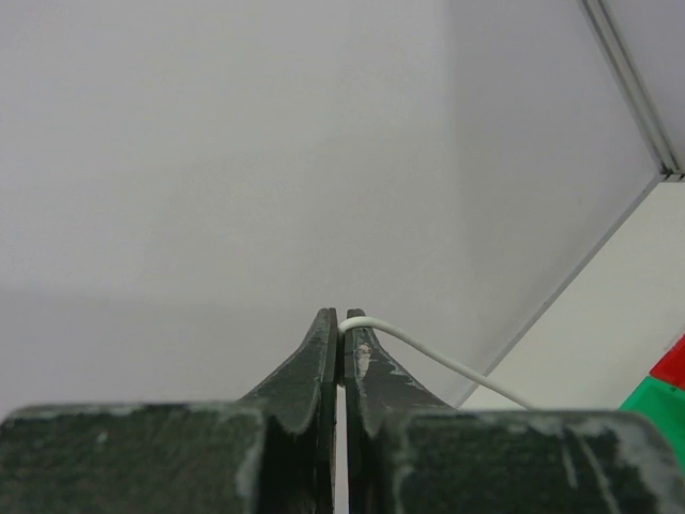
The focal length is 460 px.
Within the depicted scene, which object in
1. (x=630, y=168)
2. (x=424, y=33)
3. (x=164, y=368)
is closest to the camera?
(x=164, y=368)

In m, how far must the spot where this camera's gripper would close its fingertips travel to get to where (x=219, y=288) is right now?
0.560

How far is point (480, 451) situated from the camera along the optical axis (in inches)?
1.22

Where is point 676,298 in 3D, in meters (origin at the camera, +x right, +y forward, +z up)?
(0.516, 0.698, -0.063)

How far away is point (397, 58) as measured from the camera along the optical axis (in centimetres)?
71.9

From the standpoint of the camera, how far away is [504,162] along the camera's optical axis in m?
0.817

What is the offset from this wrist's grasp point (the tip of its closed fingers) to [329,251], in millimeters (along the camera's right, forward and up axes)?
(-21, 580, 28)

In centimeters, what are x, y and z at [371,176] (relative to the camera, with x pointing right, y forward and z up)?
(4.7, 73.5, 12.8)

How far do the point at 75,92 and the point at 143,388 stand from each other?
405 millimetres

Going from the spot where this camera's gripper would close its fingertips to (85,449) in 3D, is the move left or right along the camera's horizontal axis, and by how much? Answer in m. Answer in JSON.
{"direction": "left", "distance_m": 0.018}

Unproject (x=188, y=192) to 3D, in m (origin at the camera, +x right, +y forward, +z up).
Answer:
(-0.213, 0.645, 0.090)

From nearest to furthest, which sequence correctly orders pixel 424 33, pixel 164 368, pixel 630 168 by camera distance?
1. pixel 164 368
2. pixel 424 33
3. pixel 630 168

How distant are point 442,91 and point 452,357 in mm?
462

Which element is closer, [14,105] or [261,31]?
[14,105]

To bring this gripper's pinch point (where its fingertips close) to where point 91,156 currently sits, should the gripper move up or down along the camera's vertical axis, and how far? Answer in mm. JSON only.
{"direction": "up", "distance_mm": 148}

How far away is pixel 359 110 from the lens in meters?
0.712

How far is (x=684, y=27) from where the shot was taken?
0.743 metres

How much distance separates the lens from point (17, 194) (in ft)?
1.883

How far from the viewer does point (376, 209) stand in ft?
2.449

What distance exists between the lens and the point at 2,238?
1.888 ft

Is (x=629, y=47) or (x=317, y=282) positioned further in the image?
(x=629, y=47)

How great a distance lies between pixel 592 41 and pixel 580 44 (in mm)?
29

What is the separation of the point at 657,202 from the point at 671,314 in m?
0.288

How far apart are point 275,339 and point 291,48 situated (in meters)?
0.432

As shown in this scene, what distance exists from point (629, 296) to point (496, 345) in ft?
0.792

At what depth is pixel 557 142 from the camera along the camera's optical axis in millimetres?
851

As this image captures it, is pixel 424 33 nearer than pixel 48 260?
No
